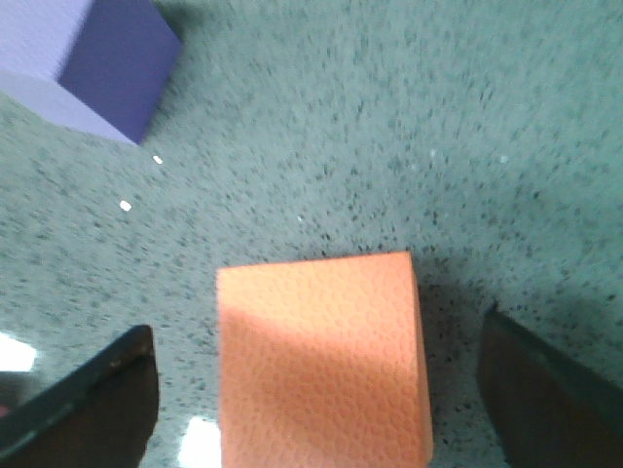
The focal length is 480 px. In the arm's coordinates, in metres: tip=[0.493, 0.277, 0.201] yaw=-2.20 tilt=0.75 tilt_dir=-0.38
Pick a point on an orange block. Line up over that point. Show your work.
Orange block: pixel (325, 382)
Spot straight below the gripper: (333, 359)
Offset right in the picture ≈ -0.003 m
Offset up in the picture ≈ -0.006 m
Picture right, in the arm's axes = (cos(yaw), sin(yaw)) = (cos(-2.20), sin(-2.20)) = (-0.589, -0.808)
Picture up, in the arm's axes = (-sin(yaw), cos(yaw)) = (0.808, -0.589)
Move = offset right × picture right + offset up × picture up = -0.003 × (-0.589, -0.808) + (-0.006) × (0.808, -0.589) = (-0.003, 0.006) m
Goal = tip + move = (0.493, 0.277) + (-0.003, 0.006) = (0.490, 0.283) m
Length of the move = √((-0.003)² + 0.006²) = 0.007 m
Lined up before moving (within 0.02 m)? 0.007 < 0.02, so yes
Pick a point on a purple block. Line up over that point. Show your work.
Purple block: pixel (85, 62)
Spot straight below the gripper: (333, 359)
Offset right in the picture ≈ -0.099 m
Offset up in the picture ≈ 0.121 m
Picture right, in the arm's axes = (cos(yaw), sin(yaw)) = (cos(-2.20), sin(-2.20)) = (-0.589, -0.808)
Picture up, in the arm's axes = (-sin(yaw), cos(yaw)) = (0.808, -0.589)
Move = offset right × picture right + offset up × picture up = -0.099 × (-0.589, -0.808) + 0.121 × (0.808, -0.589) = (0.156, 0.009) m
Goal = tip + move = (0.493, 0.277) + (0.156, 0.009) = (0.649, 0.286) m
Length of the move = √(0.156² + 0.009²) = 0.156 m
Lined up before moving (within 0.02 m)? 0.156 ≥ 0.02, so no
